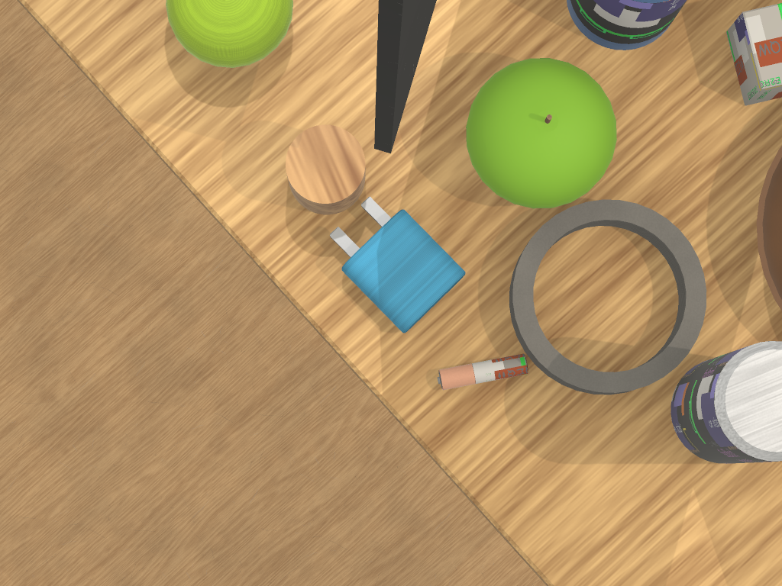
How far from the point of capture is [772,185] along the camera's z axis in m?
0.985

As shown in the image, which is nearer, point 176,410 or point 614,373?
point 614,373

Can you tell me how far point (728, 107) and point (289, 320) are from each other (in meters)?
0.889

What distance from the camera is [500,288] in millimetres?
1010

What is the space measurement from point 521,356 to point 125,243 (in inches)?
36.41

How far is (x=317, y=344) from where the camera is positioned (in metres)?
1.858

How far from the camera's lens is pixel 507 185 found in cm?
96.5

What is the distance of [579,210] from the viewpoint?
990 millimetres

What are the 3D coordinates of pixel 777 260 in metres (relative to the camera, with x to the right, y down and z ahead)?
(0.193, -0.016, 0.992)

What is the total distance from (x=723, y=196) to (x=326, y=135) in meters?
0.207

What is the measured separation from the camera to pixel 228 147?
1.015 metres

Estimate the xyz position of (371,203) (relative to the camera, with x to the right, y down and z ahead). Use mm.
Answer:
(-10, -45, 1000)

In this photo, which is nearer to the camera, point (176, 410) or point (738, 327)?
point (738, 327)

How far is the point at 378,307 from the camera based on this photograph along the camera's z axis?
995 mm

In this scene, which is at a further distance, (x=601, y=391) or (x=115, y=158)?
(x=115, y=158)

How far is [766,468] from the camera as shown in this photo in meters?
1.004

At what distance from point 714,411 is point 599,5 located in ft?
0.694

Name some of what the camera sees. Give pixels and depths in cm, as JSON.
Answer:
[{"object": "plug", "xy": [399, 266], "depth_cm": 98.8}, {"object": "battery", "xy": [483, 371], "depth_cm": 99.6}]
